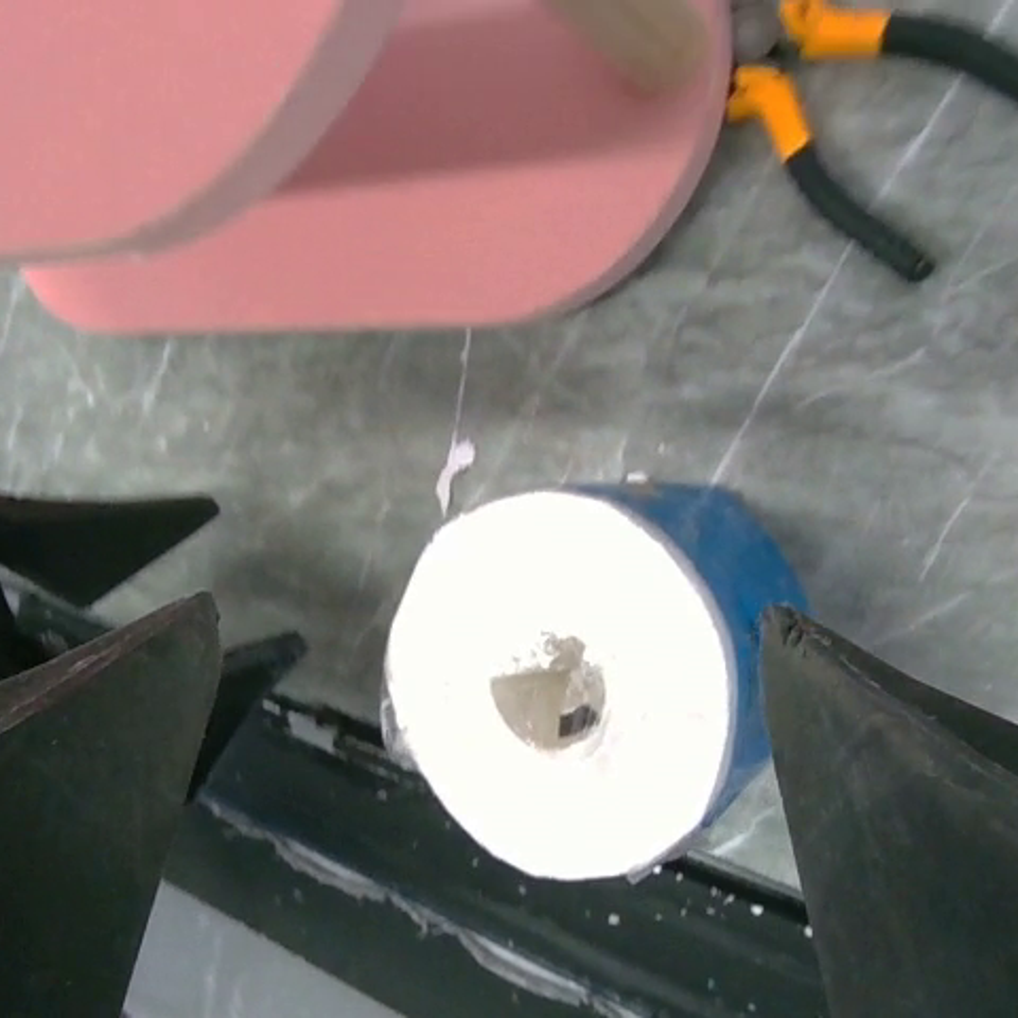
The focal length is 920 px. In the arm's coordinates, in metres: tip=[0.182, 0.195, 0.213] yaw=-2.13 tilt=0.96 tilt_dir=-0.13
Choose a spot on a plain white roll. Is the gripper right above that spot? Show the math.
Plain white roll: at (554, 582)
Spot straight below the gripper: (708, 566)
Error right in the image ≈ -0.041 m
Error up in the image ≈ -0.006 m
Image right, in the arm's axes = (cos(yaw), sin(yaw)) = (cos(-2.13), sin(-2.13)) = (-0.531, -0.848)
Image up, in the arm's axes = (-sin(yaw), cos(yaw)) = (0.848, -0.531)
Move = error right · image right + error up · image up = -0.041 · (-0.531, -0.848) + (-0.006) · (0.848, -0.531) = (0.017, 0.038) m
Target = tip + move = (0.182, 0.195) + (0.017, 0.038) = (0.199, 0.233) m
Length of the move = √(0.017² + 0.038²) = 0.042 m
Lined up (within 0.02 m)? 0.042 ≥ 0.02, so no
